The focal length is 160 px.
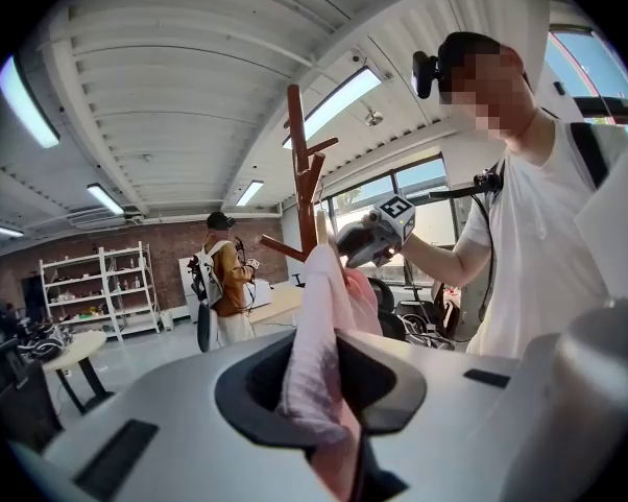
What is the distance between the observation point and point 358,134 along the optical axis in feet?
6.720

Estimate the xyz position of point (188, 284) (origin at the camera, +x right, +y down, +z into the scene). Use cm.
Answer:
(-290.0, 75.0, 303.7)

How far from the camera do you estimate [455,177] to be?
173.0 centimetres

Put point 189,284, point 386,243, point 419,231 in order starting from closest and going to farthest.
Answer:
point 386,243
point 419,231
point 189,284

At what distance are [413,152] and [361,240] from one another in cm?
279.8

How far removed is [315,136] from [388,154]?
1282 millimetres

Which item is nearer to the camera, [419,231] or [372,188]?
[419,231]

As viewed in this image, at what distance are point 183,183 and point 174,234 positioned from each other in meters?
1.593

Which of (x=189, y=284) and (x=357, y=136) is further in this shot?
(x=189, y=284)

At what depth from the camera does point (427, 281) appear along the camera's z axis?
8.498 ft

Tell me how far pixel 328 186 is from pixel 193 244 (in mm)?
3746

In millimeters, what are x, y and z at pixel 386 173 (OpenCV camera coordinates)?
(1426, -1541, 2784)

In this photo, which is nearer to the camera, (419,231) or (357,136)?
(357,136)

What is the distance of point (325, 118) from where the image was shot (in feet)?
4.103

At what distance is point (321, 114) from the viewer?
1193 millimetres

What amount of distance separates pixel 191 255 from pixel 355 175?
4.377 metres

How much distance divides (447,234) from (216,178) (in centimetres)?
428.1

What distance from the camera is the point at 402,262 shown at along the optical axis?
2.897 meters

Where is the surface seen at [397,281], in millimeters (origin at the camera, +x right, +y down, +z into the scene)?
(1753, 627, 3014)

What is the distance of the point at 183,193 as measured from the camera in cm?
272.6

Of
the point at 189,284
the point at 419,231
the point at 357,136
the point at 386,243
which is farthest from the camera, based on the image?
the point at 189,284

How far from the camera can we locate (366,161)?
2640 millimetres

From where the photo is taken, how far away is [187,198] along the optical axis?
9.862 feet
